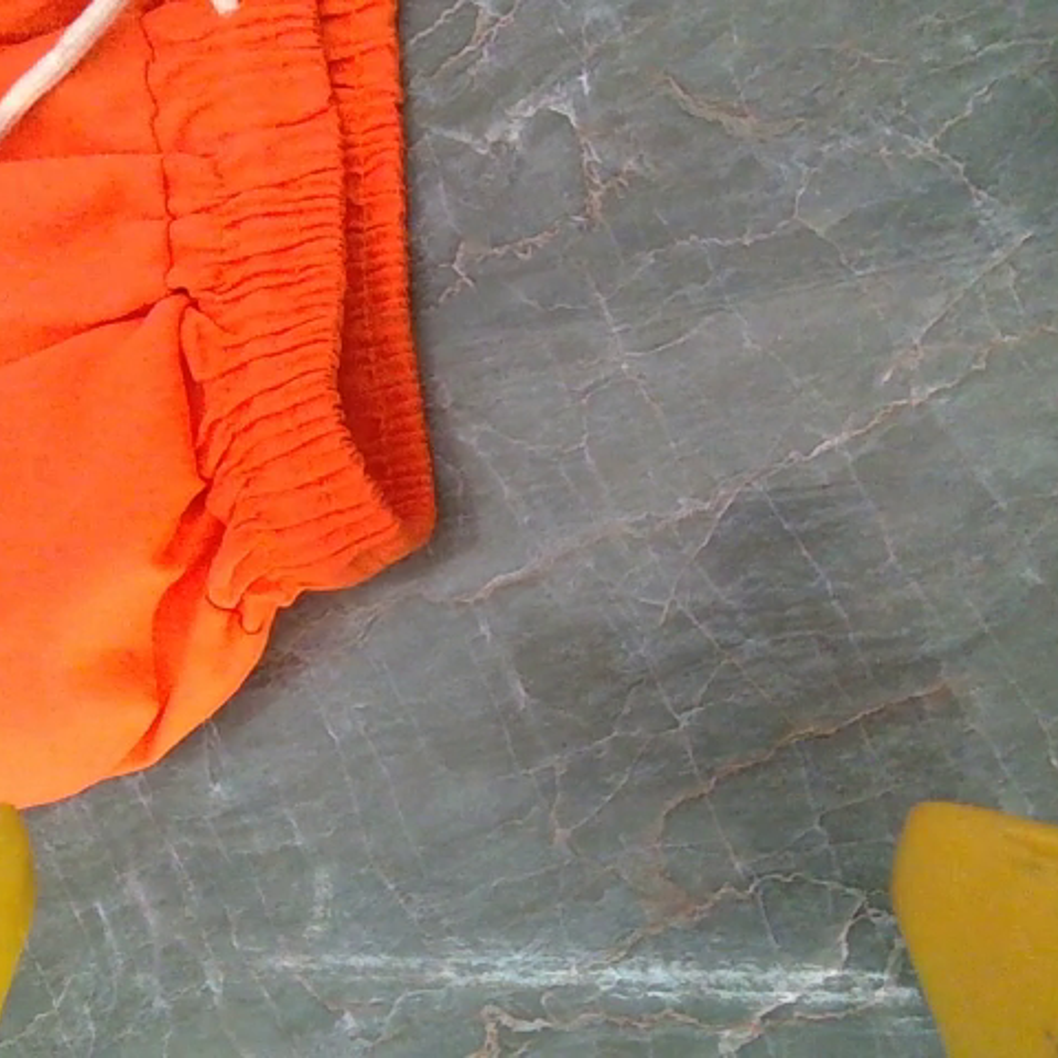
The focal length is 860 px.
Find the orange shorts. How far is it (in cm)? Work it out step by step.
Location: (87, 402)
Endpoints: (89, 56), (89, 783)
Size in pixels = 783 - 56 = 727 px
True size ≈ 17.1 cm
Depth = focal length · true size / size in pixels = 860 · 17.1 / 727 = 20.2 cm
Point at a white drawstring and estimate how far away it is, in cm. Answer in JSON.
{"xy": [51, 67], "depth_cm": 20.5}
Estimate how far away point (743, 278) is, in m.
0.17
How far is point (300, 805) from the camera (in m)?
0.20
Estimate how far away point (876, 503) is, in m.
0.16
